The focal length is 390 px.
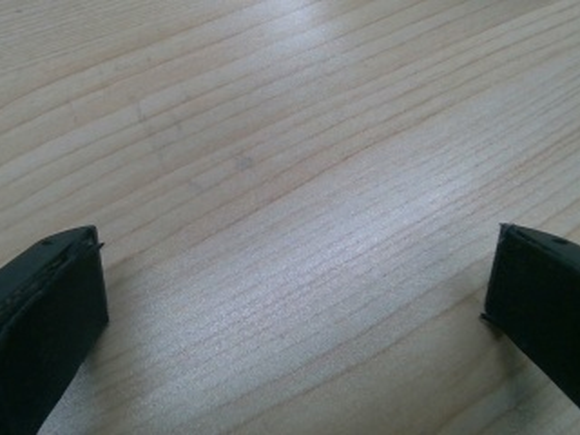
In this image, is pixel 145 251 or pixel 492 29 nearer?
pixel 145 251

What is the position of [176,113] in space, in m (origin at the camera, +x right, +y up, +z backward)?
(-0.036, 0.033, -0.122)

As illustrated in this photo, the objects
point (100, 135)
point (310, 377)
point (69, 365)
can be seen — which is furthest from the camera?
point (100, 135)

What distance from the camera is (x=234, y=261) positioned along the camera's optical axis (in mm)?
102

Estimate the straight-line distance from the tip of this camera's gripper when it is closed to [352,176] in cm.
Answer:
2.7

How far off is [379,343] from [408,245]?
27 mm

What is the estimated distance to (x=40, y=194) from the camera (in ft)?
0.35

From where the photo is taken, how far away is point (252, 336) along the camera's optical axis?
94 millimetres

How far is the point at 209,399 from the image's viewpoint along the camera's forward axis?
87 mm

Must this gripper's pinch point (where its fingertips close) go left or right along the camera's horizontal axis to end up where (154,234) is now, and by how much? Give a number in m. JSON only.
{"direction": "left", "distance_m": 0.036}

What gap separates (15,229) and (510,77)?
0.529 feet

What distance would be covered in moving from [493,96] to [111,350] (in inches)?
5.37

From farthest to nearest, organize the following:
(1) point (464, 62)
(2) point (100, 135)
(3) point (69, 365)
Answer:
1. (1) point (464, 62)
2. (2) point (100, 135)
3. (3) point (69, 365)

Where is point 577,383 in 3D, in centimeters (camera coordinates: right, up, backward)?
(4.9, -2.8, -7.1)

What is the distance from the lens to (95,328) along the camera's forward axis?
0.08 meters

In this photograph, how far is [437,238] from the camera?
0.11 metres

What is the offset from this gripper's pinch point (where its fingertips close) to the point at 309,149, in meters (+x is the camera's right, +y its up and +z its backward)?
(0.006, 0.028, -0.005)

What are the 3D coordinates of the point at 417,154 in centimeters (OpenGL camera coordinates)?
(3.8, 1.9, -12.1)

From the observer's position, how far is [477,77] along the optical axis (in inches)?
5.39

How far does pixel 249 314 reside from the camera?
9.6 centimetres

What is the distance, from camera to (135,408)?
85mm

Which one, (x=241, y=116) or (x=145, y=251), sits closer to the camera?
(x=145, y=251)

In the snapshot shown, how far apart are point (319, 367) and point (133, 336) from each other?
4.5 centimetres

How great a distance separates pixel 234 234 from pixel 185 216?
0.01 m

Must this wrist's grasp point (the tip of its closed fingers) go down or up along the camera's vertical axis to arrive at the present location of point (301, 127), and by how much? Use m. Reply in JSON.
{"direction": "up", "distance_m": 0.035}
